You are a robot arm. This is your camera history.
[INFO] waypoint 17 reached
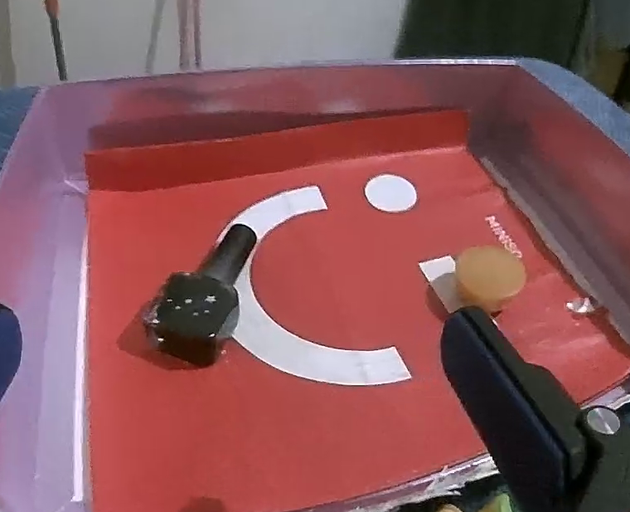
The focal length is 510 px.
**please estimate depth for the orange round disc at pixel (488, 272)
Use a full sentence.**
The orange round disc at pixel (488, 272) appears at a camera distance of 248 mm.

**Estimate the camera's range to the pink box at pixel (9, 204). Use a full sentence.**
From the viewpoint of this photo, the pink box at pixel (9, 204) is 186 mm away.

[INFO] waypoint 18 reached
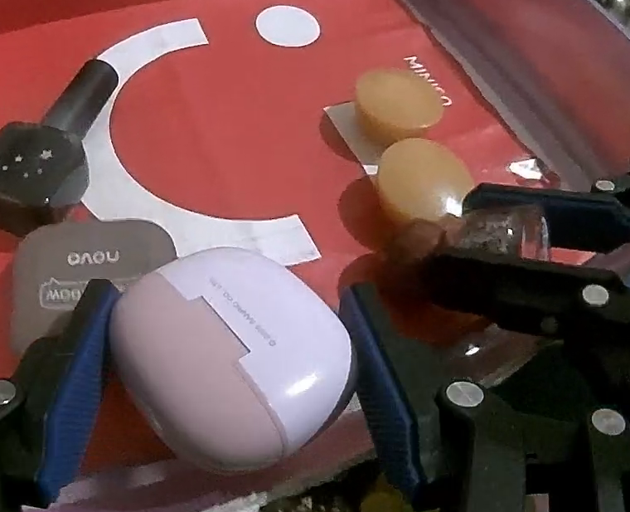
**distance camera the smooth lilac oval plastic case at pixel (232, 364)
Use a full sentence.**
Relative to the camera, the smooth lilac oval plastic case at pixel (232, 364) sits at a depth of 90 mm.

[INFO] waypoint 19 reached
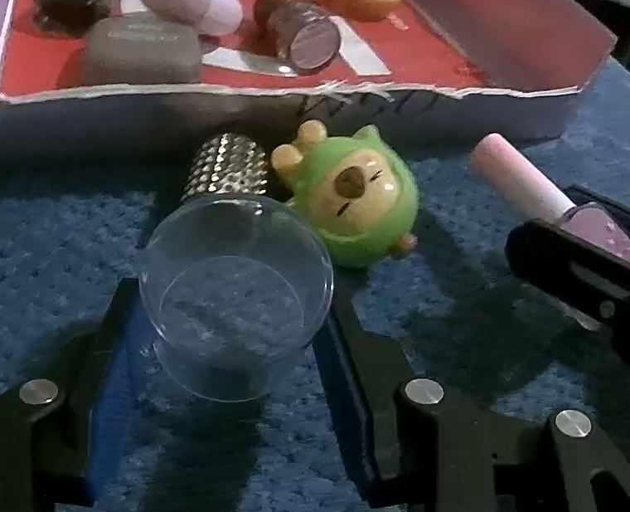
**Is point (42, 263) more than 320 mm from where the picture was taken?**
No.

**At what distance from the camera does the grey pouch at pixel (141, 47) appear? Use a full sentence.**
The distance between the lens and the grey pouch at pixel (141, 47) is 181 mm.

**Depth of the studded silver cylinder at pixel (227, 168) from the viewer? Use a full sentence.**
Along the camera's viewing axis, the studded silver cylinder at pixel (227, 168) is 154 mm out.

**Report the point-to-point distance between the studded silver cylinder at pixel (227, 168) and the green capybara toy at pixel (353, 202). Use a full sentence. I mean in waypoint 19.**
Going straight from the studded silver cylinder at pixel (227, 168) to the green capybara toy at pixel (353, 202) covers 40 mm.

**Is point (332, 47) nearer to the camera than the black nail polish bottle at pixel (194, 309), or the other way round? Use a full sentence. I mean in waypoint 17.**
Of the black nail polish bottle at pixel (194, 309) and point (332, 47), the lower depth value goes to the black nail polish bottle at pixel (194, 309).

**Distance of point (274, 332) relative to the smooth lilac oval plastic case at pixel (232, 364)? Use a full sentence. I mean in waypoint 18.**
The distance of the smooth lilac oval plastic case at pixel (232, 364) from point (274, 332) is about 11 mm.

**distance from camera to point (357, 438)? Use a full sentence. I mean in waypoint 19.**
The distance from the camera to point (357, 438) is 82 mm.

